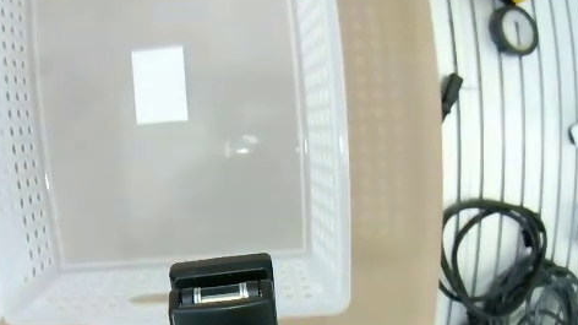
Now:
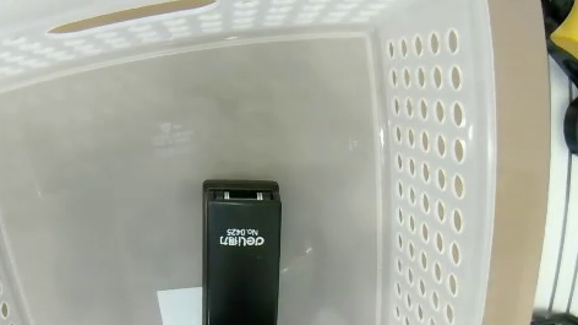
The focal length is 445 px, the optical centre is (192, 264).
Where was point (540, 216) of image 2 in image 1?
[426, 23]
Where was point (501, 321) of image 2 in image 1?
[410, 106]
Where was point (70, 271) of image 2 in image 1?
[73, 43]
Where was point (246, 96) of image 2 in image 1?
out of view
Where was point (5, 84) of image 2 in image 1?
out of view
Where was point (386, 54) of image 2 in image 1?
out of view
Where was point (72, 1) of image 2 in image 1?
out of view
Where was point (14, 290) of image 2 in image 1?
[31, 59]
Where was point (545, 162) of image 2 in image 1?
out of view
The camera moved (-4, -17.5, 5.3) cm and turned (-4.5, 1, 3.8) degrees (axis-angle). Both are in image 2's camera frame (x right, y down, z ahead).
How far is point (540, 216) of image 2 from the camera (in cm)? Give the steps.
Same point in image 1: (426, 23)
Lens distortion: too large to triangulate
Depth by eye: about 18.7 cm
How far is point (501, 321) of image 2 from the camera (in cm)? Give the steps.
Same point in image 1: (410, 106)
Lens distortion: too large to triangulate
Depth by eye: about 21.3 cm
